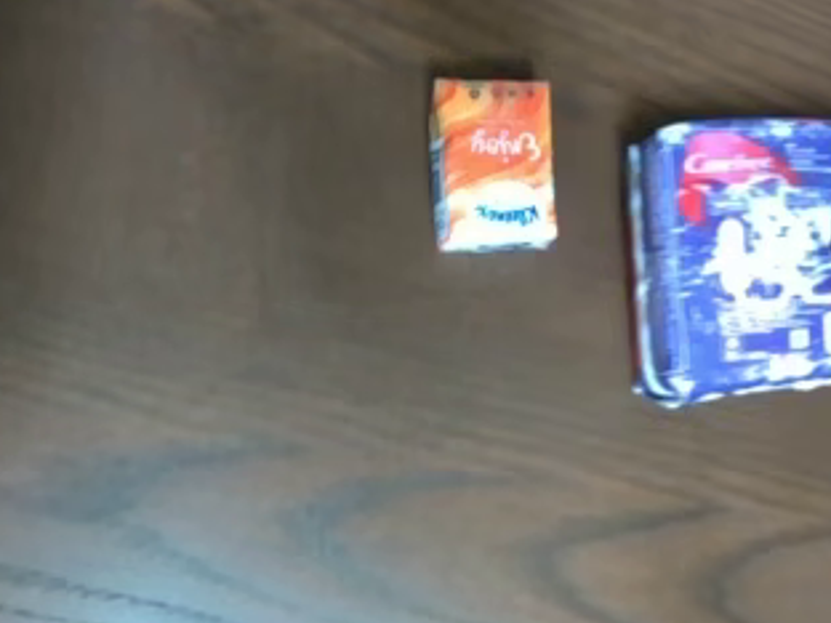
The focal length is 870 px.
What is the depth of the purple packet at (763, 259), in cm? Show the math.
Physical span ≈ 12.4 cm
Endpoints: (750, 121), (776, 389)
Span in the image = sqrt((776 - 750)^2 + (389 - 121)^2) = 269 px
Distance from the camera = focal length * physical span / span in the image = 870 * 12.4 / 269 = 40.1 cm
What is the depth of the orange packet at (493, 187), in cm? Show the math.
Physical span ≈ 7.6 cm
Endpoints: (488, 81), (496, 248)
Span in the image = sqrt((496 - 488)^2 + (248 - 81)^2) = 167 px
Distance from the camera = focal length * physical span / span in the image = 870 * 7.6 / 167 = 39.6 cm
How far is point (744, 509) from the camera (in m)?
0.460
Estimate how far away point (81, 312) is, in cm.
37.8
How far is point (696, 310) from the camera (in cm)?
39.7
